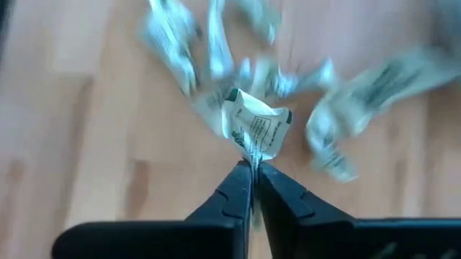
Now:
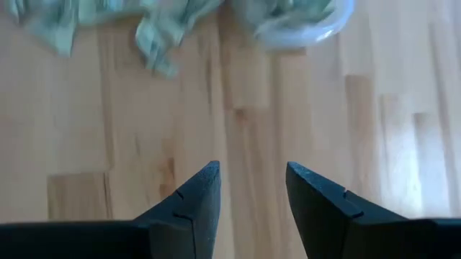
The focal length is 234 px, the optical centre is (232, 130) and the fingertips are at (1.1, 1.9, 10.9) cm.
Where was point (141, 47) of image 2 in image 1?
[309, 143]
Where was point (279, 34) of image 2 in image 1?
out of view
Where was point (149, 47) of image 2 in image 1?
[319, 143]
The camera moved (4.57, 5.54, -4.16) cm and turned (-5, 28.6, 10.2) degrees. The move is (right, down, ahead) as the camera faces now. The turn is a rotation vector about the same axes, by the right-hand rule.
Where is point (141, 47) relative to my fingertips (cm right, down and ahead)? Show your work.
Match in image 1: (309, 143)
Lens distortion: small
With the camera's turn undone = (309, 143) rotated by (5, -28.6, -10.2) degrees = (189, 119)
Parallax in y = 119 − 47 = 72 px
Pixels from centre = 119 − 130 = -11 px
Depth = (focal length × move down − pixels from centre × move ahead) ÷ parallax = (234 × 5.54 − (-11) × (-4.16)) ÷ 72 = (1296.36 − 45.76) ÷ 72 = 1250.6 ÷ 72 = 17.4 cm
Right of the camera = (x − centre x) × depth ÷ focal length = (141 − 232) × 17.4 ÷ 234 = -6.8 cm
Down from the camera = (y − centre y) × depth ÷ focal length = (47 − 130) × 17.4 ÷ 234 = -6.2 cm
Offset = (right, down, depth) − fingertips = (-6.8, -6.2, 17.4) − (1.1, 1.9, 10.9) = (-7.9, -8.1, 6.5) cm
Between the fingers? no
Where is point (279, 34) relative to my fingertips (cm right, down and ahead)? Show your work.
Match in image 1: out of view, so can't triangulate
Depth ≈ 21.5 cm
Right of the camera = (x − centre x) × depth ÷ focal length = (279 − 232) × 21.5 ÷ 234 = 4.3 cm
Down from the camera = (y − centre y) × depth ÷ focal length = (34 − 130) × 21.5 ÷ 234 = -8.8 cm
Offset = (right, down, depth) − fingertips = (4.3, -8.8, 21.5) − (1.1, 1.9, 10.9) = (3.2, -10.7, 10.6) cm
Between the fingers? no
